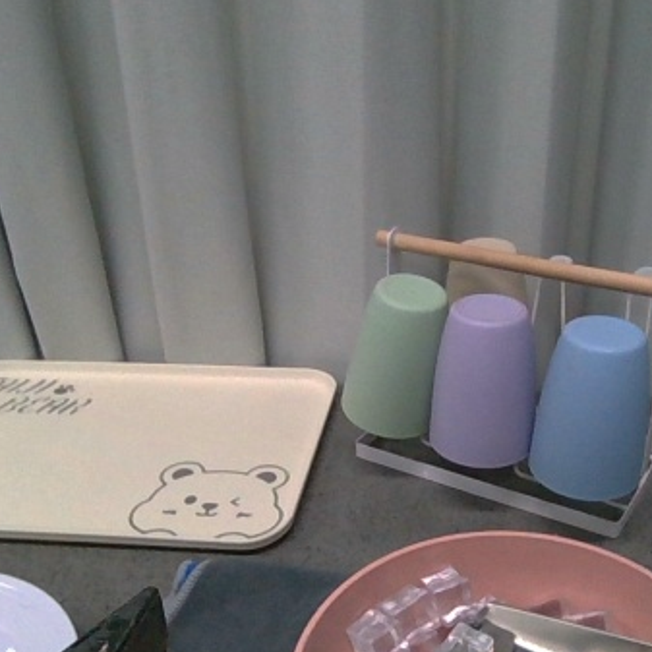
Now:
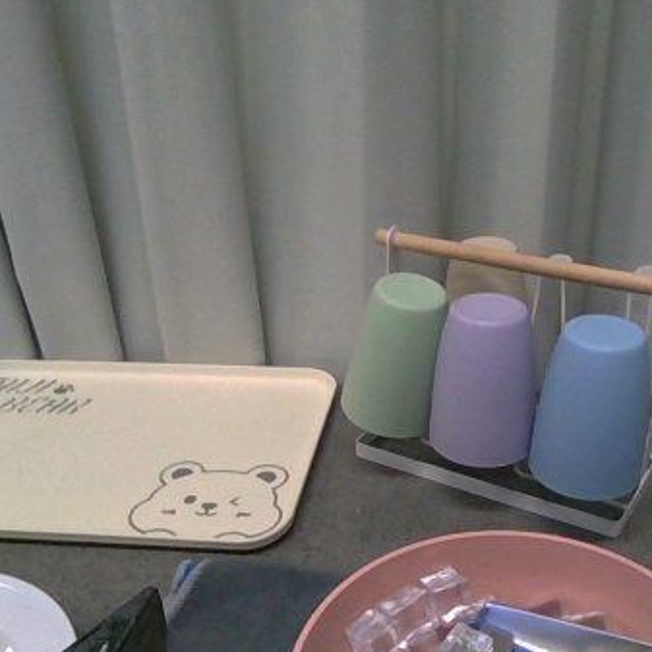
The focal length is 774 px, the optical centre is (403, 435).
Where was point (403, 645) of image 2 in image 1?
[404, 645]
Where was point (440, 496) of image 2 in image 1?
[440, 496]
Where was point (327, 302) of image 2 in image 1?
[328, 303]
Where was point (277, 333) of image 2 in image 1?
[277, 334]
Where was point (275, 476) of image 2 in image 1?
[275, 477]
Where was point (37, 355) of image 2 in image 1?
[38, 355]
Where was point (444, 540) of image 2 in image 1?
[444, 540]
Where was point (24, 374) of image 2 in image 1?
[24, 374]
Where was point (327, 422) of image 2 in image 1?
[327, 423]
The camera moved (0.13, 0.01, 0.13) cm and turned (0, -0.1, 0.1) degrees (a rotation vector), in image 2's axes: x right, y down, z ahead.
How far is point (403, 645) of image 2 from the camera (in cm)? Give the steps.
In image 1: (404, 645)
Lens distortion: small
Without the rotation = (404, 645) rotated by (0, 0.1, -0.1) degrees = (406, 645)
Shift in x = 406 - 403 = 3 px, too small to triangulate
Estimated depth ≈ 38.2 cm
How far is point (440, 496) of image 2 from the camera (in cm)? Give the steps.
In image 1: (440, 496)
Lens distortion: small
Without the rotation = (440, 496) rotated by (0, 0.1, -0.1) degrees = (441, 496)
Shift in x = 441 - 440 = 1 px, too small to triangulate
Estimated depth ≈ 61.6 cm
